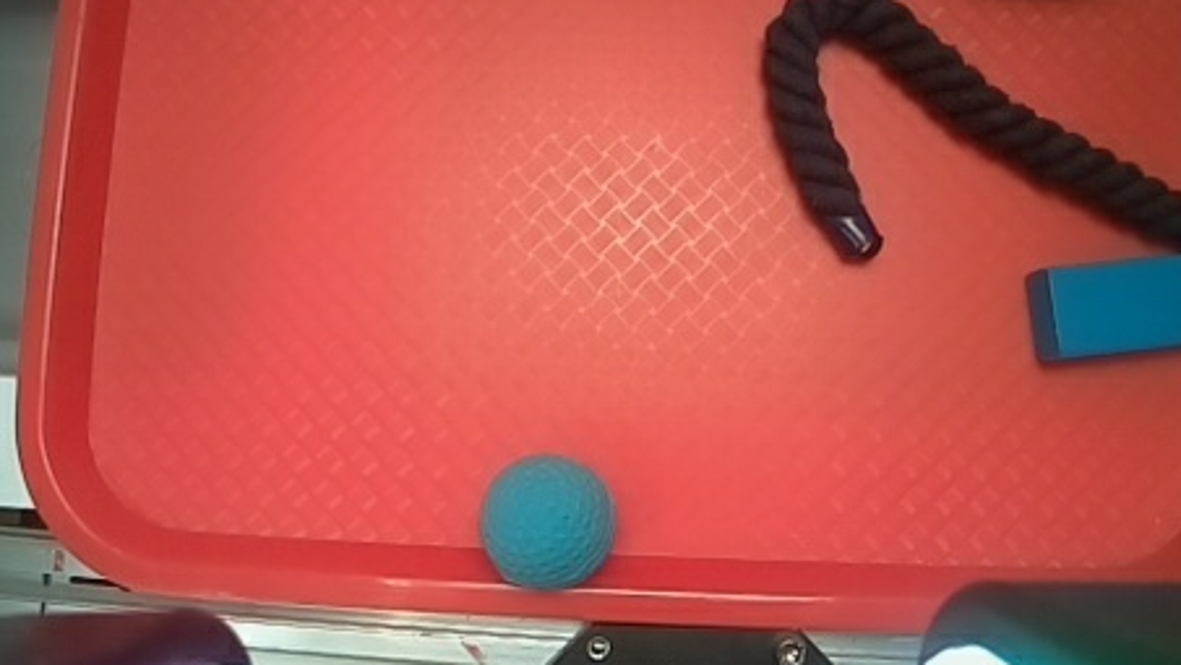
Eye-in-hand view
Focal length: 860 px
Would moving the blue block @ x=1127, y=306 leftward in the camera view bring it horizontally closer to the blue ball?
yes

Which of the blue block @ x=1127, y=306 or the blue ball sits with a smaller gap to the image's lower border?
the blue ball

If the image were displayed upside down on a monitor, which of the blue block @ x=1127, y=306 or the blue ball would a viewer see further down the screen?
the blue block

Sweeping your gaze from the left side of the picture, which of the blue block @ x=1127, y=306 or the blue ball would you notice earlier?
the blue ball

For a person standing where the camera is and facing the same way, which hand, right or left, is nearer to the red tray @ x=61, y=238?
left

